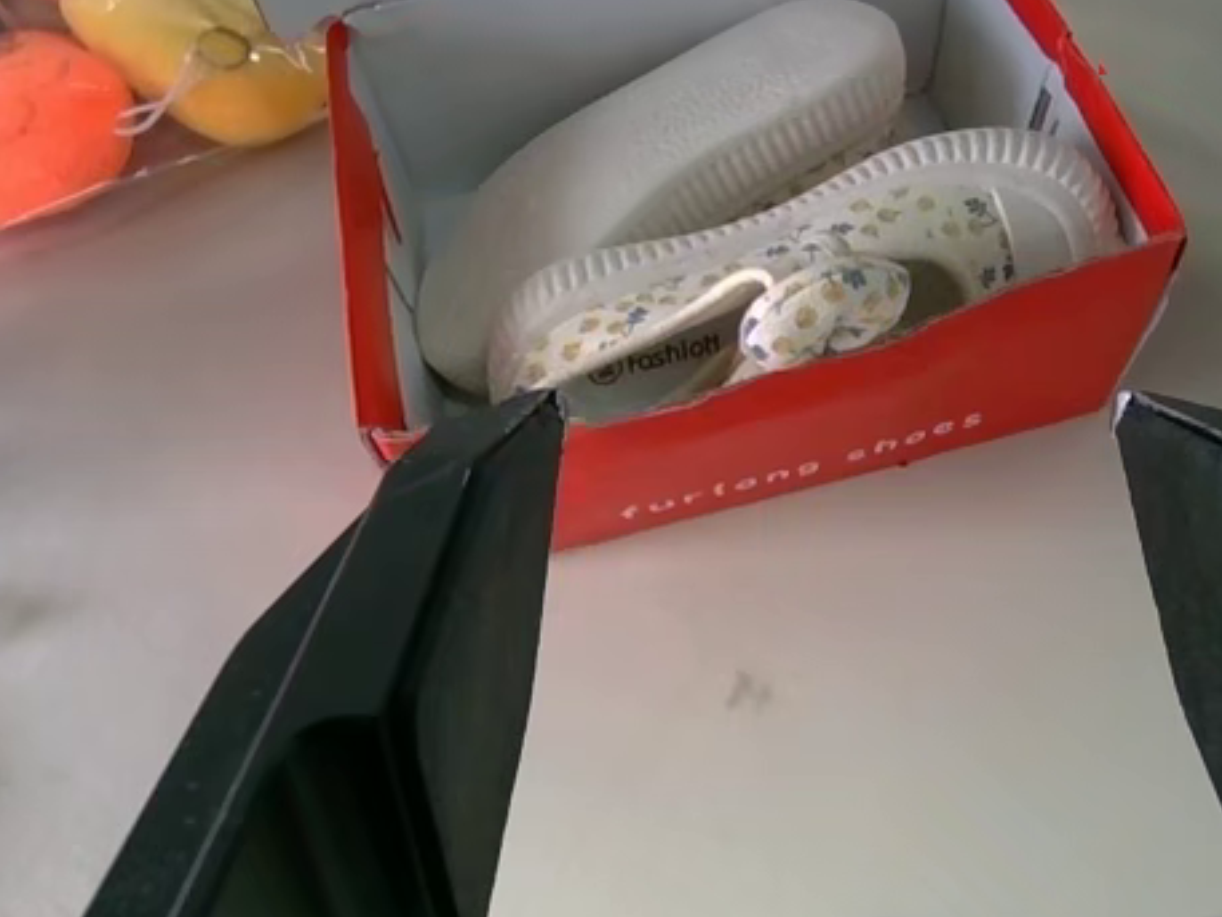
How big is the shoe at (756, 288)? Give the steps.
Actual span ≈ 15.2 cm
Edges: (490, 381), (1097, 171)
Apparent span = √((1097 - 490)² + (381 - 171)²) = 642 px
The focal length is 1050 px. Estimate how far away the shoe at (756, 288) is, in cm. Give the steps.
Depth = focal length · actual span / apparent span = 1050 · 15.2 / 642 = 24.9 cm
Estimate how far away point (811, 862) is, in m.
0.231
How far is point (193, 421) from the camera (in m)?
0.290
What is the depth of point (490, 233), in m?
0.272
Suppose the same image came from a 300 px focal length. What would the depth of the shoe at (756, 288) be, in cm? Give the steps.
Depth = focal length · actual span / apparent span = 300 · 15.2 / 642 = 7.1 cm
